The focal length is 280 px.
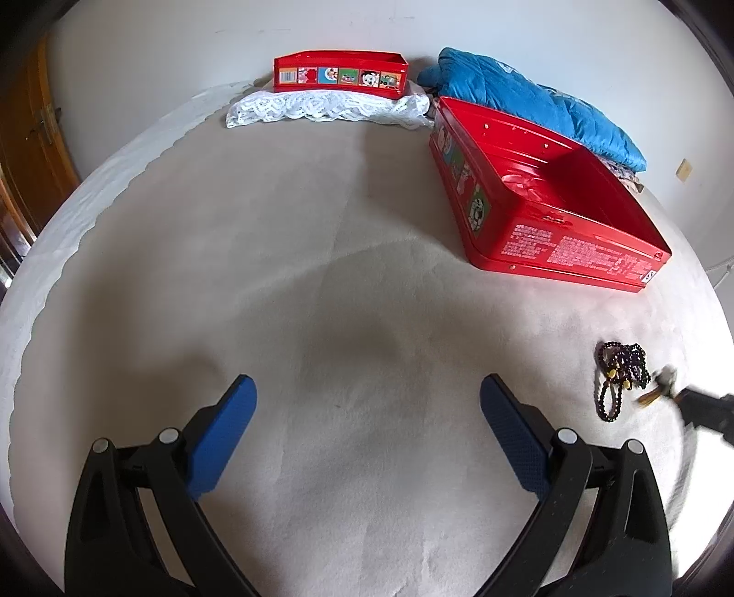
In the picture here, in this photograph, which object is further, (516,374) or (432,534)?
(516,374)

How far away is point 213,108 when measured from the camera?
409 millimetres

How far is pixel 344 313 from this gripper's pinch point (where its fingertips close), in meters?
0.05

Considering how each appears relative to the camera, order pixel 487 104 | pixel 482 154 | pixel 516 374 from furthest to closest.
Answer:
1. pixel 487 104
2. pixel 482 154
3. pixel 516 374

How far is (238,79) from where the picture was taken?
51.5 centimetres

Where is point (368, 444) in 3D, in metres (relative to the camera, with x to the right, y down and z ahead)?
(0.000, 0.070, 0.126)

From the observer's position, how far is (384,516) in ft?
0.35

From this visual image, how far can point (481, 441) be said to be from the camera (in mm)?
129

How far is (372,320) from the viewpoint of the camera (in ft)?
0.54

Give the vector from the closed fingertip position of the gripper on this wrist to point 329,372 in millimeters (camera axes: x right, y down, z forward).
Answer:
(-21, 3, 15)

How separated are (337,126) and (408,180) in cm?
16.0

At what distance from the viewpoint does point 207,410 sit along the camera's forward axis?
8.0 centimetres

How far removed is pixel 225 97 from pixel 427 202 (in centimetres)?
57.6

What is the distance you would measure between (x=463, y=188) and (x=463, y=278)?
80 millimetres

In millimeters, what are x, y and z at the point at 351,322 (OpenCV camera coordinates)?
(-10, 12, 164)

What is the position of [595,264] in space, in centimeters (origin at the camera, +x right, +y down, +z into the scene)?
(19.6, -3.3, 18.4)

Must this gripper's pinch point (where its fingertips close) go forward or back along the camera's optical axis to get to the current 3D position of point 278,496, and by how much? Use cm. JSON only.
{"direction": "back", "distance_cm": 2.4}

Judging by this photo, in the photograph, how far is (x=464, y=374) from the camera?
15.1cm

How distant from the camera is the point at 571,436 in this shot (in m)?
0.06

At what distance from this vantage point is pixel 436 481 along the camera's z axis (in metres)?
0.12

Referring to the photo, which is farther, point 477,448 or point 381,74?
point 381,74

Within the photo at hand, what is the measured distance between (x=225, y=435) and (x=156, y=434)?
0.08 metres

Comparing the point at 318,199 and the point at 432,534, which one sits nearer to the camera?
the point at 432,534

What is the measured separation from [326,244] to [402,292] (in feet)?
0.21

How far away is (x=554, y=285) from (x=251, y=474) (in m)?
0.25

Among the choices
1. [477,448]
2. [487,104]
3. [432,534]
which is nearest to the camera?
[432,534]

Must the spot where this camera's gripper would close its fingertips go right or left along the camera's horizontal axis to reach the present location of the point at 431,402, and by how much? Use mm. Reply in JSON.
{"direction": "right", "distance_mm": 34}
